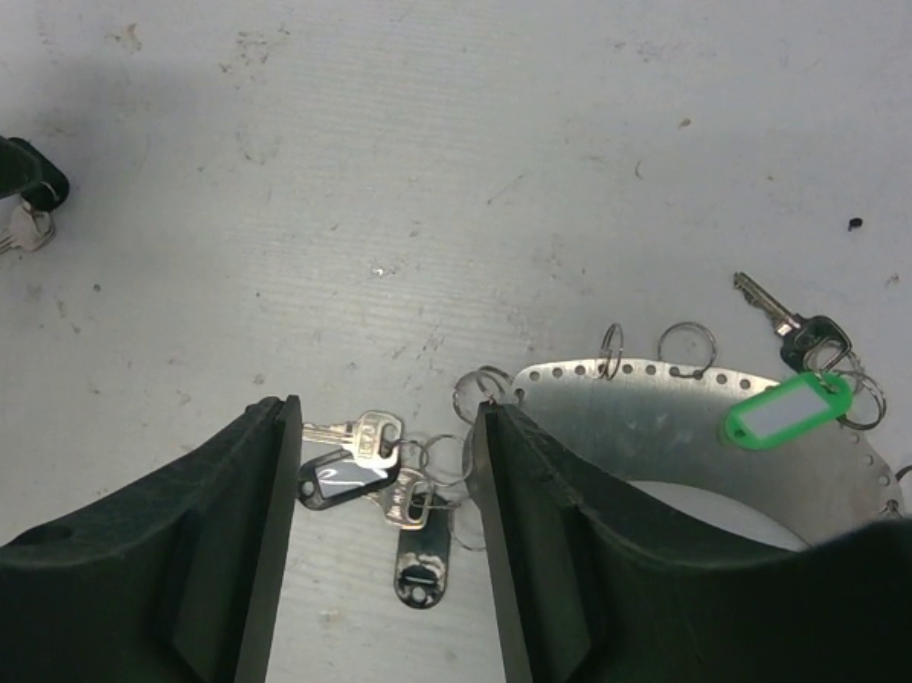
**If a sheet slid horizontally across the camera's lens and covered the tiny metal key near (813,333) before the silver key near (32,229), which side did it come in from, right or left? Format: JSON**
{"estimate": "right"}

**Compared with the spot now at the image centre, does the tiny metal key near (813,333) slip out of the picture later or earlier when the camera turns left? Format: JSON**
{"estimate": "earlier"}

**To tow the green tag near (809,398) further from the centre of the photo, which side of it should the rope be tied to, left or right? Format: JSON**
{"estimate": "right"}

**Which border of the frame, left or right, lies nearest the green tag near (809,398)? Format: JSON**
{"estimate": "right"}

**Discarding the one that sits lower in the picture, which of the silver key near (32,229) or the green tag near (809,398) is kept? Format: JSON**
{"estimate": "the silver key"}

